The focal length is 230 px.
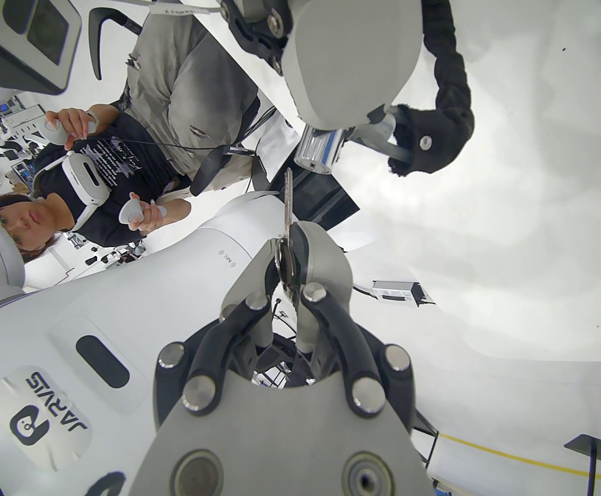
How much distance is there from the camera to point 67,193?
0.64 metres

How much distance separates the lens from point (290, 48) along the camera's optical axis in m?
0.07

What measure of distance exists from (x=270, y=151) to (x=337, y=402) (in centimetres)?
88.6

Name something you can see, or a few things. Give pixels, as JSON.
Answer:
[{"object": "flat metal key", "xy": [288, 198]}]

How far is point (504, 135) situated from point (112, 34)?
2.55 m

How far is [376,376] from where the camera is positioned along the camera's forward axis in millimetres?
61

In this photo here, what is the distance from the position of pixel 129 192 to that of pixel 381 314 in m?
1.70

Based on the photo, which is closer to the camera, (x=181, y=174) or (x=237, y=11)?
(x=237, y=11)

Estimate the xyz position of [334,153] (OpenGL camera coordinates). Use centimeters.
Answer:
(1.8, 3.8, -9.7)

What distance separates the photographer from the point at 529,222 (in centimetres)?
26.7

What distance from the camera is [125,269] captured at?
328 mm

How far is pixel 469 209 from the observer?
1.004 ft

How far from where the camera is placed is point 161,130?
693mm

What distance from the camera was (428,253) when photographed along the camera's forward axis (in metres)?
0.39

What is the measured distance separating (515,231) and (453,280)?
5.32 inches

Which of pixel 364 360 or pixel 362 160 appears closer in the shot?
pixel 364 360

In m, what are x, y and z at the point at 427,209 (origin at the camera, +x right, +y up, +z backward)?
(0.214, 0.048, -0.345)

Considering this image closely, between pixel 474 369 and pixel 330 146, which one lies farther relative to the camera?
pixel 474 369
